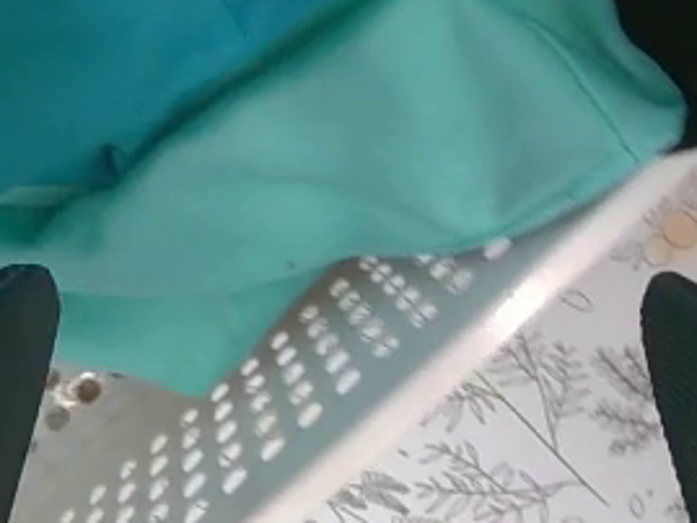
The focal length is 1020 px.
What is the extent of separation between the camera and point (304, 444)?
22.7 cm

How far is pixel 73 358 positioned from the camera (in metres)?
0.241

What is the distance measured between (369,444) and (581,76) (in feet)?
0.289

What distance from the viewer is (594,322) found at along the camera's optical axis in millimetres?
312

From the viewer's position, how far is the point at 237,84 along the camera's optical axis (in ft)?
0.651

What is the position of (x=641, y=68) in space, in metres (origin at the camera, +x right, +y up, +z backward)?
(0.057, 0.038, -0.195)

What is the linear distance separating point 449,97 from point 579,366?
14.1 centimetres

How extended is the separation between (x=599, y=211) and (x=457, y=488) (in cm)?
13.1

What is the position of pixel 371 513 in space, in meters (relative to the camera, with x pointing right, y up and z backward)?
(0.007, -0.076, -0.316)

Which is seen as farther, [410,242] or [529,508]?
[529,508]

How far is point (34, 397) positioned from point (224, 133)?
0.069m

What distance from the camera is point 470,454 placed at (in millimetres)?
316

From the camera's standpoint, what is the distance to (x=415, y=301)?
240 millimetres

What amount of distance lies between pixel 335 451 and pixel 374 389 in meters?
0.016

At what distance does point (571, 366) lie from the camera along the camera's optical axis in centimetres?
31.4

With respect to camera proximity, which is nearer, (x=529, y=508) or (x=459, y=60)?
(x=459, y=60)

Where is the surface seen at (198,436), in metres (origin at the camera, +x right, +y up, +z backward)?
(-0.038, -0.044, -0.262)

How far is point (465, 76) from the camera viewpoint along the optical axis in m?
0.199

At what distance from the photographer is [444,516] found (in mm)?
318

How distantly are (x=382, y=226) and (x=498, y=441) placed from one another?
0.131 m
